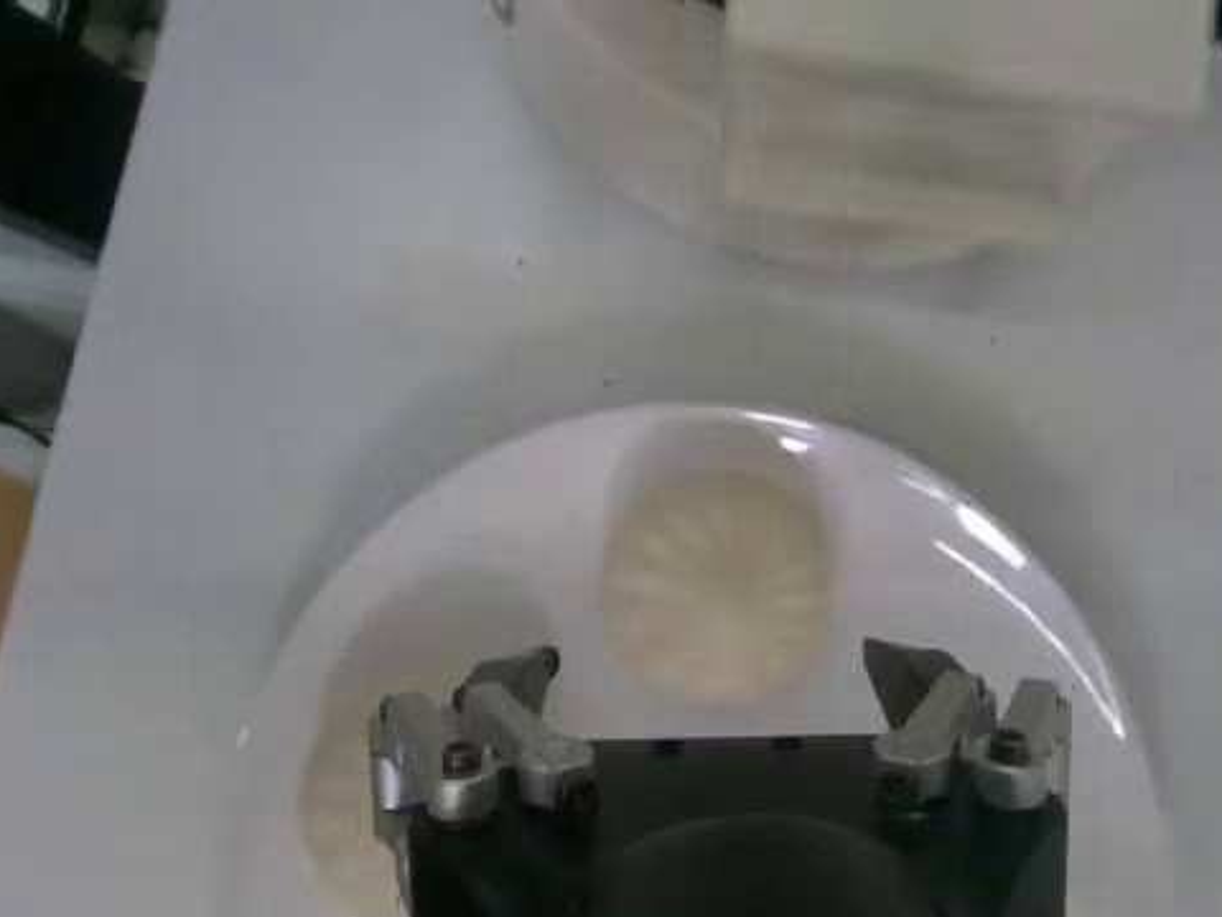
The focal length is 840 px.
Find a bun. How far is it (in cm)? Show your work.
Location: (716, 584)
Edge pixels: (604, 588), (828, 588)
Size in pixels = 828 − 604 = 224 px
Physical size ≈ 8.1 cm
Distance = focal length × physical size ÷ size in pixels = 840 × 8.1 ÷ 224 = 30.4 cm
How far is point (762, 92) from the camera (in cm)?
15.5
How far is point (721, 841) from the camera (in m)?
0.130
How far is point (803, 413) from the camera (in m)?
0.324
